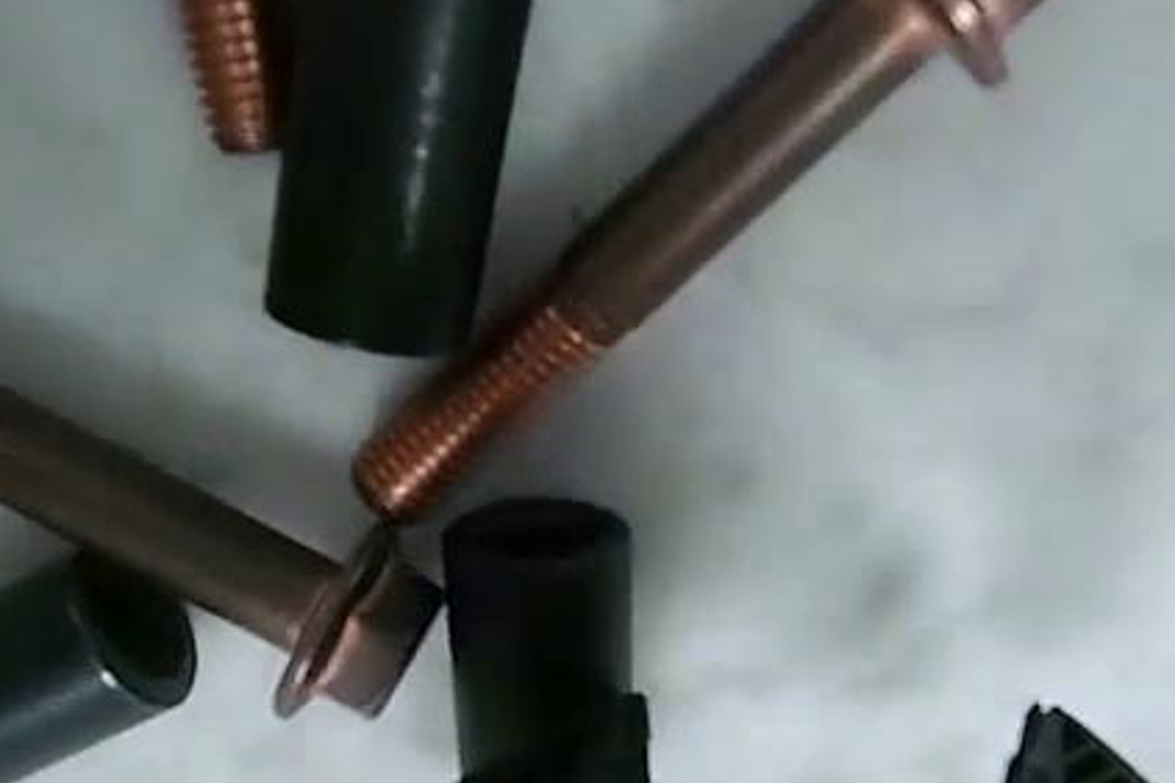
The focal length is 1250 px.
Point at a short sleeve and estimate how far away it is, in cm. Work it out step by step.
Pixel: (540, 620)
Opposite edges: (532, 498), (553, 736)
Size in pixels = sqrt((553 - 532)^2 + (736 - 498)^2) = 239 px
True size: about 2.3 cm
Depth = focal length * true size / size in pixels = 1250 * 2.3 / 239 = 12.0 cm
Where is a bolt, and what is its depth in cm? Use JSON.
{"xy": [712, 170], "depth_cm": 10.3}
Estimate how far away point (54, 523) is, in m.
0.112
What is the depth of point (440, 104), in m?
0.097
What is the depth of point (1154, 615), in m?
0.130
